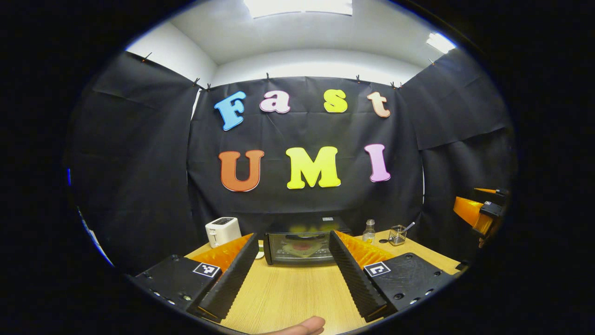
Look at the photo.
Which sits in front relative to the camera, the spot at pixel 263,120 or the spot at pixel 314,262? Answer in a sentence. The spot at pixel 314,262 is closer to the camera.
Which object, the spot at pixel 402,101 or the spot at pixel 293,228, has more distance to the camera? Answer in a sentence. The spot at pixel 402,101, it's more distant.
distance camera the spot at pixel 208,101
Measure in centimeters. A rough figure will do. Answer in a sentence. The spot at pixel 208,101 sits about 91 centimetres away.
What's the distance between the spot at pixel 219,129 and the spot at pixel 402,101 in centimeters? A rough figure will do. Tell me briefly. roughly 151 centimetres
Could you estimate how far the spot at pixel 219,129 is from the camera in centimeters? A rough figure will do. Answer in a sentence. It's about 91 centimetres away.
